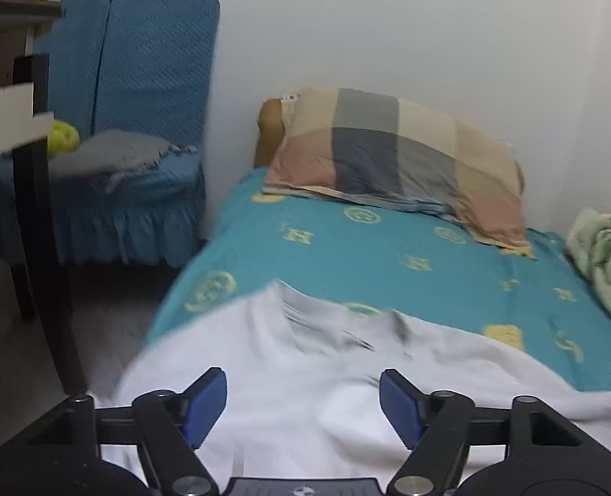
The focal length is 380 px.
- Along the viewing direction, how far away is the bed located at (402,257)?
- 64.0 cm
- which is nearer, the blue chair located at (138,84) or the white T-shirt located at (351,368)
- The white T-shirt
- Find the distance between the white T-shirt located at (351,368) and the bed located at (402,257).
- 35.6 cm
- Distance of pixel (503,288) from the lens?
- 61.4 cm
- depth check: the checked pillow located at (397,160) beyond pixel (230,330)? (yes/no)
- Yes
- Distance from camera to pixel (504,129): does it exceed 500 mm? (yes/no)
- Yes
